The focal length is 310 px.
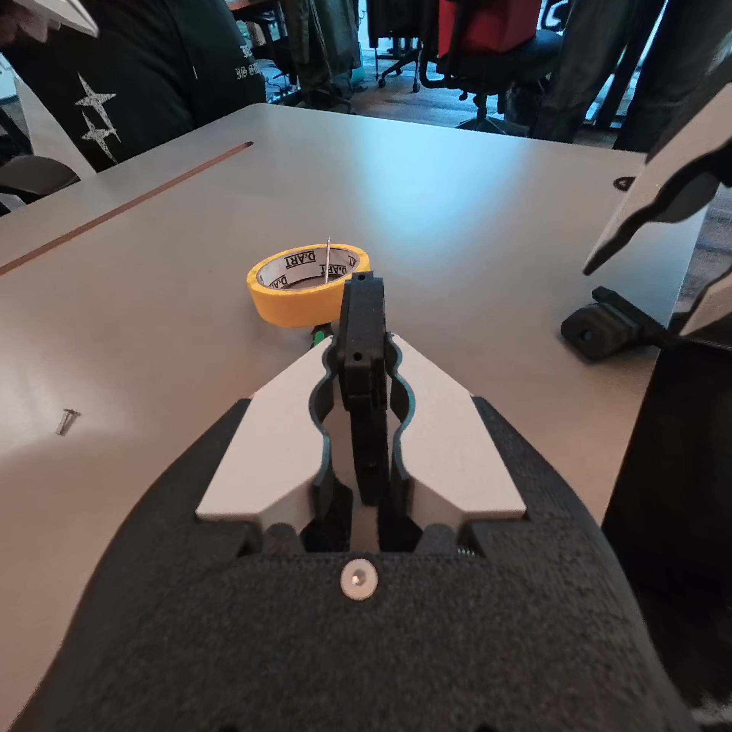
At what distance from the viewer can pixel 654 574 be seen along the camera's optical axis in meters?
0.146

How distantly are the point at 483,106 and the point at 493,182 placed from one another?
5.576 feet

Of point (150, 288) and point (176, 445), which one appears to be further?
point (150, 288)

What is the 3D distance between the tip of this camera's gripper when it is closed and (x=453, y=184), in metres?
0.300

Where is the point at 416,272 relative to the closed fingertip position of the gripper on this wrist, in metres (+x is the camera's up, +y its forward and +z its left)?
(0.069, 0.121, -0.045)

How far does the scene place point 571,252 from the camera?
0.267 meters

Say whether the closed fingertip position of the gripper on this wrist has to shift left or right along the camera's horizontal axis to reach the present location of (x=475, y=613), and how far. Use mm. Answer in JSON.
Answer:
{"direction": "right", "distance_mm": 16}

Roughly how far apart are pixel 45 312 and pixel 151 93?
50.8cm

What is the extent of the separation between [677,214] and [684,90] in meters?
1.104

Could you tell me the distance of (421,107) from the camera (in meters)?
2.420

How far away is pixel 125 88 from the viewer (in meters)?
0.527

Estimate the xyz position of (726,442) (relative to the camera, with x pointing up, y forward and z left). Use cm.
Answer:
(-4.4, 17.6, -20.7)

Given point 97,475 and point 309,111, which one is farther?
point 309,111

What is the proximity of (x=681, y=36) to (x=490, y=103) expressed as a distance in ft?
5.342

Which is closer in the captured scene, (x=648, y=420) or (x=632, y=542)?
(x=632, y=542)

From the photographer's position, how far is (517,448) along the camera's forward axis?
0.078 m

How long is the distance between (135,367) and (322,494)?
24.6cm

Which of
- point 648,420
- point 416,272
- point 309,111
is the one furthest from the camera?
point 309,111

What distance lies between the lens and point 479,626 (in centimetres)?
4.5

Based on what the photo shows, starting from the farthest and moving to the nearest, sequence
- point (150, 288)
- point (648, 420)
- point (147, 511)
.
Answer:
point (150, 288)
point (648, 420)
point (147, 511)

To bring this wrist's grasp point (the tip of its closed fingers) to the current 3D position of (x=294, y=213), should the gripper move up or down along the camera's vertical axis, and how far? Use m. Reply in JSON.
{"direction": "up", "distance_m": 0.163}

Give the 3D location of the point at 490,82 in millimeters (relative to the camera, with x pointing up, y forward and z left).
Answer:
(1300, 1406, -568)

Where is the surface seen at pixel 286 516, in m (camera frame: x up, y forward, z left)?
(-0.032, 0.065, 0.017)

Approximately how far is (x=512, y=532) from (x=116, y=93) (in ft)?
2.684

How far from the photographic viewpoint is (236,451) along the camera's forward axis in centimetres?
7.7

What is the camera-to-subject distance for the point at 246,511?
64 millimetres

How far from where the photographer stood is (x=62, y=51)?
0.471 m
